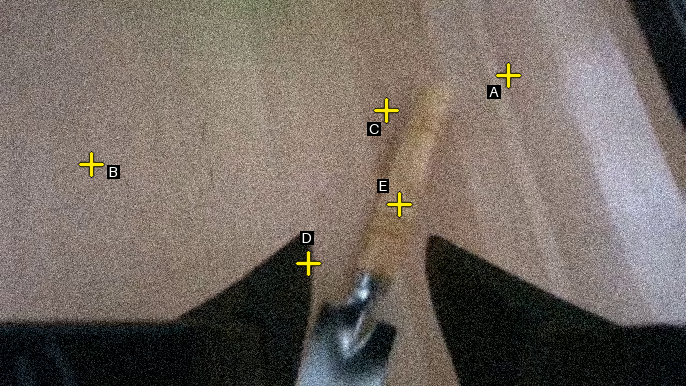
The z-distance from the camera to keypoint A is 8.0 inches.
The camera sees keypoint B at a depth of 5.1 inches.
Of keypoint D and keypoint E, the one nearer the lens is keypoint D.
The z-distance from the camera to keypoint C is 6.8 inches.
